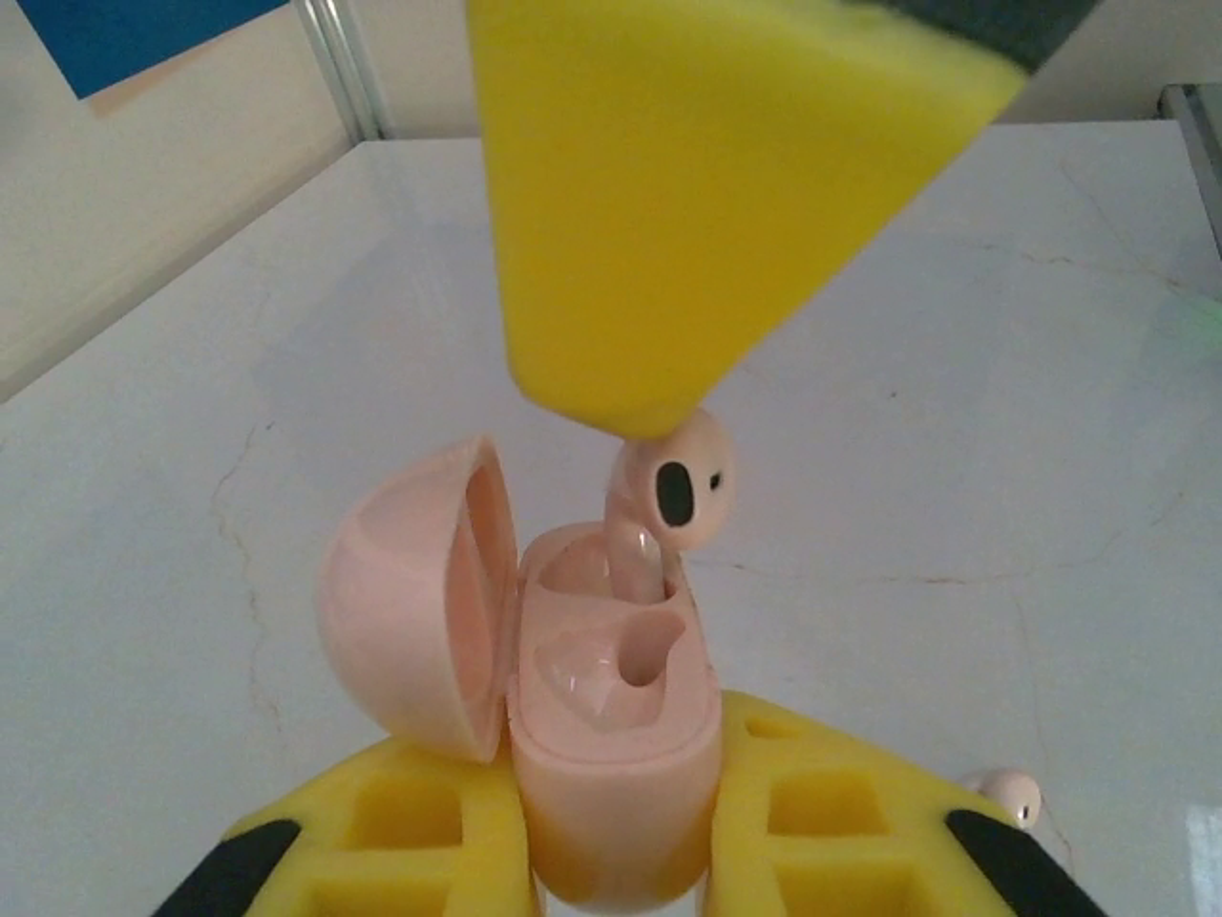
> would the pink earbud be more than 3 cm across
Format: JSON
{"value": false}
